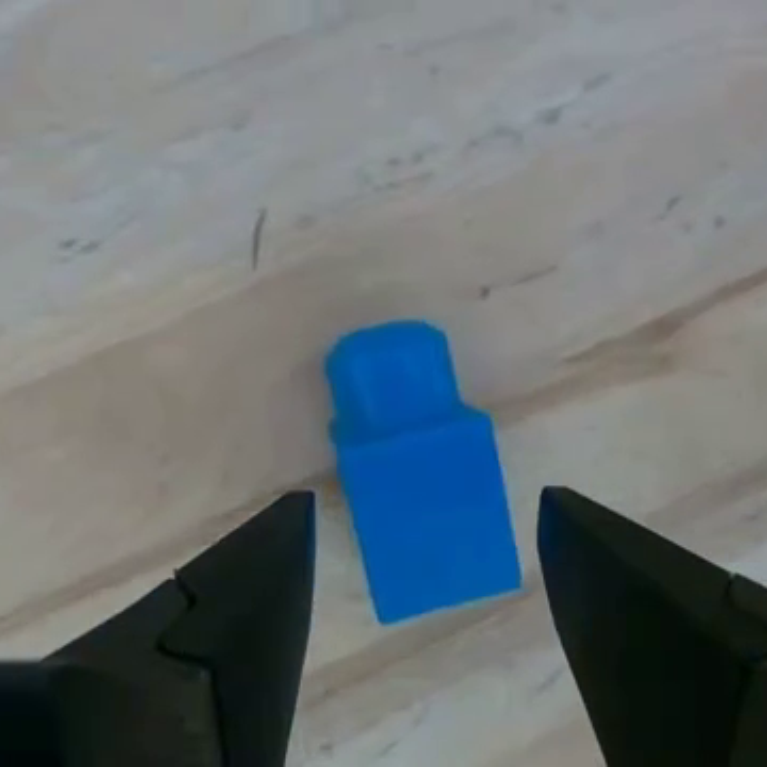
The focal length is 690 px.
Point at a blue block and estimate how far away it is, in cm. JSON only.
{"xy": [416, 480], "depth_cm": 14.5}
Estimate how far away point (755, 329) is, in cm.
17.8
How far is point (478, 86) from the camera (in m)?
0.161
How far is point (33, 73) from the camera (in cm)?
15.1
